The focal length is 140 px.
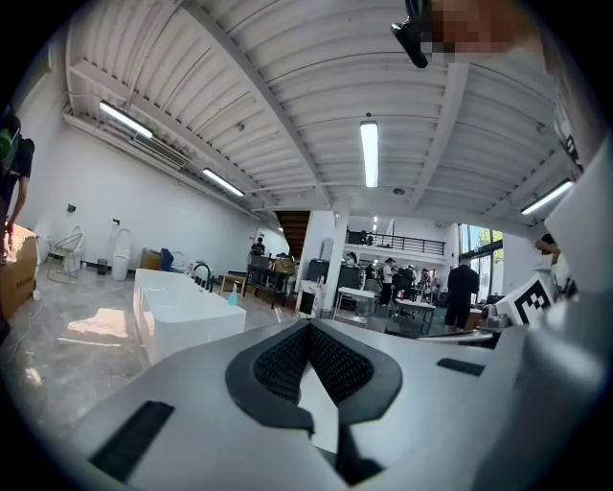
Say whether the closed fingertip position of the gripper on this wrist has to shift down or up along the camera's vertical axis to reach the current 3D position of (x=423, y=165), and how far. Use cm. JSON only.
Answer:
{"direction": "up", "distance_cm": 134.7}

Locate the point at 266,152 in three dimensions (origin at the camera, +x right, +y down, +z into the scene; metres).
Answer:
(-0.724, -1.739, 2.340)

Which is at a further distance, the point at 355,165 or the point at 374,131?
the point at 355,165

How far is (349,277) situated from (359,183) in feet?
6.795

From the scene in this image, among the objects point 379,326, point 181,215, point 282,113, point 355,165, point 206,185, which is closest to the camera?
point 282,113

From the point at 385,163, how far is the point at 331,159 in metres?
0.898

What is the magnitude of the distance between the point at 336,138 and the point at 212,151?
2338 millimetres

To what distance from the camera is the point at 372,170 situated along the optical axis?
1.815m

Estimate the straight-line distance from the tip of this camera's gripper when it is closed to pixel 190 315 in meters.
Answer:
1.174

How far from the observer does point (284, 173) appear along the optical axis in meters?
2.915

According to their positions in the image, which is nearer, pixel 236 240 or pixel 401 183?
pixel 401 183

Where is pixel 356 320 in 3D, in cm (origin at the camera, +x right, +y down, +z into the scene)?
(103.2, 149.9, 268.7)

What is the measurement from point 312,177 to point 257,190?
154.3cm

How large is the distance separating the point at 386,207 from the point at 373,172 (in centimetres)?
148.4

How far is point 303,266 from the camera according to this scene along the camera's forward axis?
3.737 m

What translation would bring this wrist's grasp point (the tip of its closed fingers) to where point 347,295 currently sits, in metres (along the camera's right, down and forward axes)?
(0.949, 1.077, 3.109)

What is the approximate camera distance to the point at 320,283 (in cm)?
296.1

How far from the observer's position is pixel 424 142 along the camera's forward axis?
4.402 feet

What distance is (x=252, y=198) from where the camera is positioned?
4255mm

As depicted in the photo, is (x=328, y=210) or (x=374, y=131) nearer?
(x=374, y=131)

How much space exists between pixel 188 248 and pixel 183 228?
574 millimetres

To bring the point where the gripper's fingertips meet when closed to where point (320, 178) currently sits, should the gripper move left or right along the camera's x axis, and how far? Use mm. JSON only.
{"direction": "right", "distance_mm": 275}

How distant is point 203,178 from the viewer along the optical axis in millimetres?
3432

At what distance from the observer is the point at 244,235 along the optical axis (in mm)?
5147

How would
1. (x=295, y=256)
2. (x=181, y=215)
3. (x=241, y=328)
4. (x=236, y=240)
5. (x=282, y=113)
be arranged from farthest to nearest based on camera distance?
(x=295, y=256), (x=236, y=240), (x=181, y=215), (x=282, y=113), (x=241, y=328)

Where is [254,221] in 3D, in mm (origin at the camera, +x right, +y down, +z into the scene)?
(-2031, -1035, 5442)

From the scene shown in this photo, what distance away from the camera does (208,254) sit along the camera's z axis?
395.1 cm
